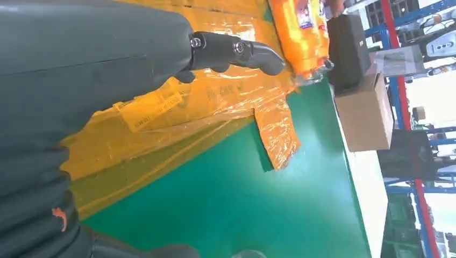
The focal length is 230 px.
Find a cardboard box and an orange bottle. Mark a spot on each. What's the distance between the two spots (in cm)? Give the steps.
Cardboard box: pixel (363, 105), depth: about 70.8 cm
Orange bottle: pixel (293, 15), depth: about 49.2 cm
Difference across the image: about 32.2 cm
Depth difference = 70.8 - 49.2 = 21.6 cm
Straight-line distance = sqrt(difference across the image^2 + depth difference^2) = sqrt(32.2^2 + 21.6^2) = 38.8 cm
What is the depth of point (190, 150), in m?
0.28
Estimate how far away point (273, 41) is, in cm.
50.0
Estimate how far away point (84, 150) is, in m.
0.19
